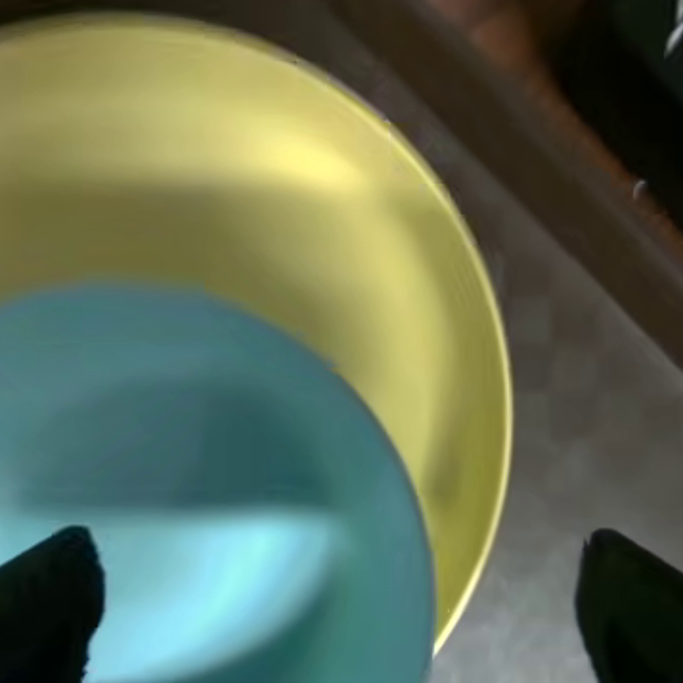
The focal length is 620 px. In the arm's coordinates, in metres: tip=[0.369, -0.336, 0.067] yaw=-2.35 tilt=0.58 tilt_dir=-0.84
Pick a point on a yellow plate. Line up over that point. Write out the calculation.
Yellow plate: pixel (194, 173)
Going straight down, the gripper lands at: (318, 505)
Offset right in the image ≈ -0.034 m
Offset up in the image ≈ 0.086 m
Image right, in the arm's axes = (cos(yaw), sin(yaw)) = (cos(-2.35), sin(-2.35)) = (-0.703, -0.711)
Image up, in the arm's axes = (-sin(yaw), cos(yaw)) = (0.711, -0.703)
Move = offset right × image right + offset up × image up = -0.034 × (-0.703, -0.711) + 0.086 × (0.711, -0.703) = (0.085, -0.036) m
New position = tip + move = (0.369, -0.336) + (0.085, -0.036) = (0.454, -0.372) m
Distance to move = √(0.085² + (-0.036)²) = 0.092 m
Lined up before the move (within 0.02 m)? 0.092 ≥ 0.02, so no
